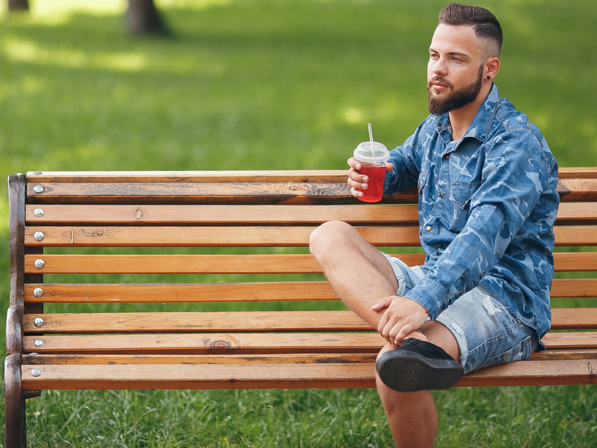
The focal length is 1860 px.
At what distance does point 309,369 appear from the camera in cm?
644

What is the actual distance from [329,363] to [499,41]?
4.24 feet

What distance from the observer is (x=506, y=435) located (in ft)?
27.1

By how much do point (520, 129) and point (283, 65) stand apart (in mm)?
20435

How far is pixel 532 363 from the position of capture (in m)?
6.53

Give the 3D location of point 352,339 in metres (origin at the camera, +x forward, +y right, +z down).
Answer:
(7.02, 0.21, 0.44)

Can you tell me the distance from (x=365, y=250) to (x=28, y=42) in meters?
22.6

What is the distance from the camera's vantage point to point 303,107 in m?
21.2

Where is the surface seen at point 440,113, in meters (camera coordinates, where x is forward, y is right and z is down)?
(6.77, 0.51, -0.40)

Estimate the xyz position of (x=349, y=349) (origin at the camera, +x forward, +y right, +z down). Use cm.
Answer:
(700, 19, 47)

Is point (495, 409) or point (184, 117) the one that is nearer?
point (495, 409)

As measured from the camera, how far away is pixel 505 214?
626 centimetres

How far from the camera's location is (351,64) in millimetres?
26978

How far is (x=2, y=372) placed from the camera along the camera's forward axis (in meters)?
8.69

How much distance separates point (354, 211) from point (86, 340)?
131 centimetres

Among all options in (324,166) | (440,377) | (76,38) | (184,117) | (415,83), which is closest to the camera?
(440,377)

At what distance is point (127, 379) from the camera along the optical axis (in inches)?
246

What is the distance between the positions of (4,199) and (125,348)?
24.0 ft

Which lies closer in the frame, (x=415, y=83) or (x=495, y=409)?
(x=495, y=409)

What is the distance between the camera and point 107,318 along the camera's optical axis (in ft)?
23.2

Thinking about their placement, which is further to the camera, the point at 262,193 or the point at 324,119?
the point at 324,119

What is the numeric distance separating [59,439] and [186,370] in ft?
6.03

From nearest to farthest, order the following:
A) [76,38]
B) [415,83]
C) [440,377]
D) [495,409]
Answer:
[440,377], [495,409], [415,83], [76,38]
